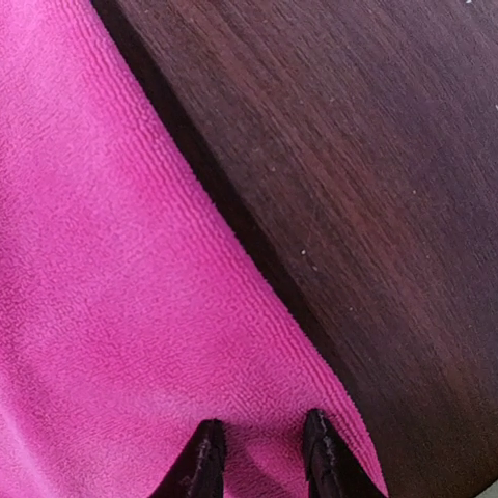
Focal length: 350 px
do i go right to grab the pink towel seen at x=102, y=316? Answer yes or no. No.
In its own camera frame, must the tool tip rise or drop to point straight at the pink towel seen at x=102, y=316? Up.
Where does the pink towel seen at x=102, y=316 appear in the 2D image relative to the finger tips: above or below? Above.
